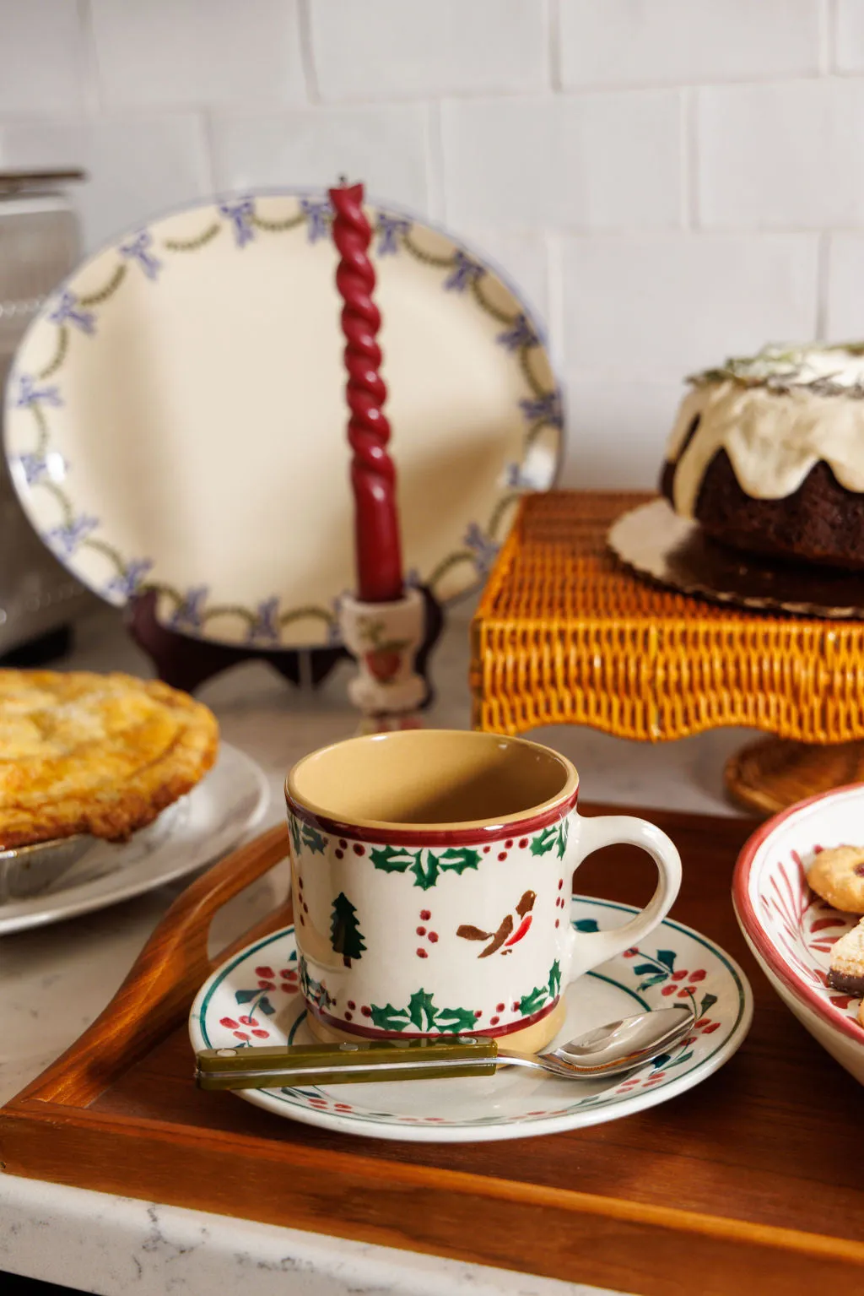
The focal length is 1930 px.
Question: Width of the large winter robin mug please. A rough figure will do.
Answer: 93mm

Question: What is the real-world size of the silver spoon at its longest? A rough figure will do.
Answer: 151mm

Question: How much does the red twisted candle measure along its longest side? A rough figure will do.
Answer: 195mm

Question: Would you say the red twisted candle or the large winter robin mug is farther from the camera?
Answer: the red twisted candle

